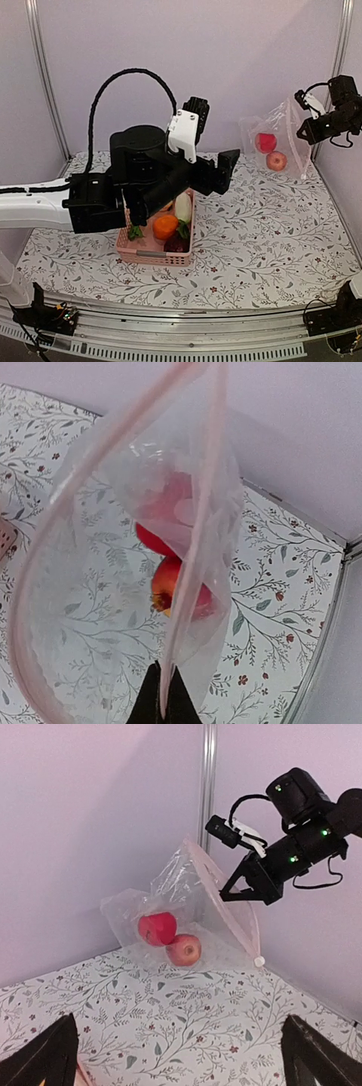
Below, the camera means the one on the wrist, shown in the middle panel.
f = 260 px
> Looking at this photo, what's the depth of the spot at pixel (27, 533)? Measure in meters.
The depth is 0.39 m.
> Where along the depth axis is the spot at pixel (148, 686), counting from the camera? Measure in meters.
Roughly 0.07 m.
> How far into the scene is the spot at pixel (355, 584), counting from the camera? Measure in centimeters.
I'd say 43 cm.
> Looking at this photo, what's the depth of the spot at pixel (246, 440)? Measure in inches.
Looks like 16 in.
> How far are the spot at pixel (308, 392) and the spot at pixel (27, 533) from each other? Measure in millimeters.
Roughly 494 mm.
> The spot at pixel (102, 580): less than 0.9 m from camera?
yes
